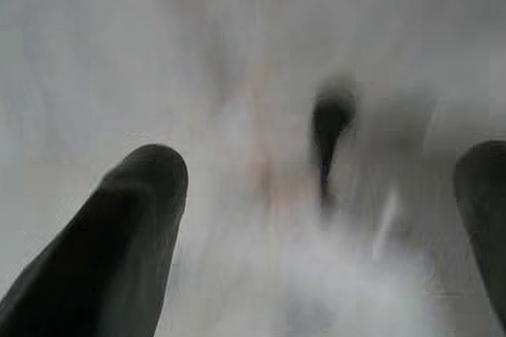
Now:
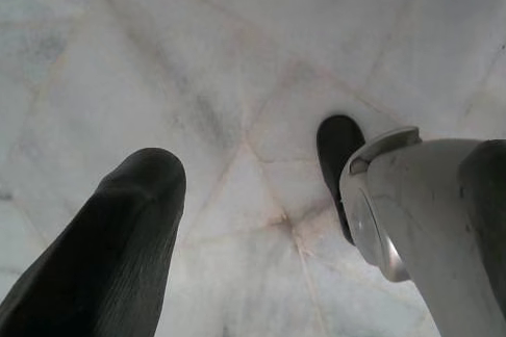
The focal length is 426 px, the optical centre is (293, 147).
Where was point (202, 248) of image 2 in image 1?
hidden
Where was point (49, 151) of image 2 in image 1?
[48, 38]
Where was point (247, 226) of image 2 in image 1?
[227, 165]
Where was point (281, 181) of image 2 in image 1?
[272, 130]
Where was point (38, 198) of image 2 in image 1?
[25, 82]
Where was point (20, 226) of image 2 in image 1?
[0, 105]
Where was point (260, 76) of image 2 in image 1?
[280, 20]
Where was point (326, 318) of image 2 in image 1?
[279, 275]
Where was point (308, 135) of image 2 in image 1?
[311, 93]
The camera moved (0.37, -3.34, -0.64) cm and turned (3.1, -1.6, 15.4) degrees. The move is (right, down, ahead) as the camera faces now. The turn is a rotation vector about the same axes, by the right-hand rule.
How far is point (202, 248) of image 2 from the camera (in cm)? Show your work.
Match in image 1: hidden, so can't triangulate
Estimated depth ≈ 62.5 cm
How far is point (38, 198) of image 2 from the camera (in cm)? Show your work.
Match in image 1: (25, 82)
Lens distortion: small
With the camera's turn undone = (25, 82) rotated by (-3.1, 1.6, -15.4) degrees = (37, 176)
Parallax in y = 176 - 198 = -22 px
Pixels from centre = 176 - 147 = 29 px
Depth = (focal length * move down - pixels from centre * move ahead) / parallax = (426 * (-3.34) - 29 * (-0.64)) / (-22) = (-1422.84 - (-18.56)) / (-22) = -1404.28 / (-22) = 63.8 cm
